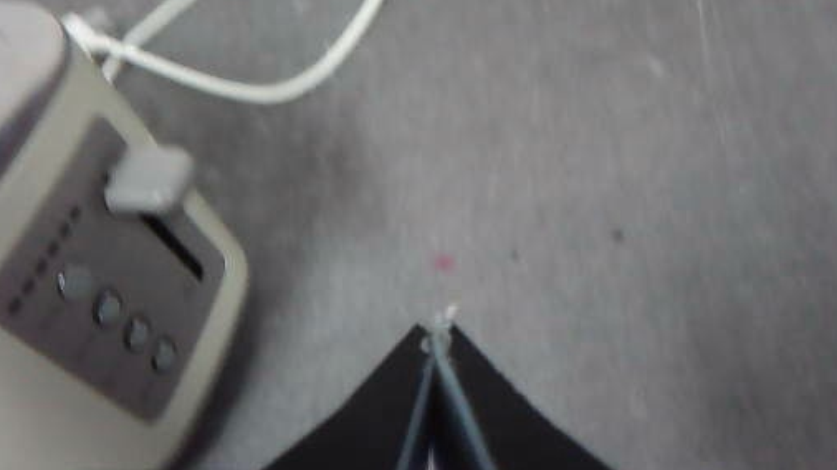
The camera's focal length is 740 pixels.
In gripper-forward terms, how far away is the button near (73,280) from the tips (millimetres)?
118 millimetres

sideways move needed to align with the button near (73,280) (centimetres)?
left: 13.1 centimetres

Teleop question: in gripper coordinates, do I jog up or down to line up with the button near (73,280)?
down

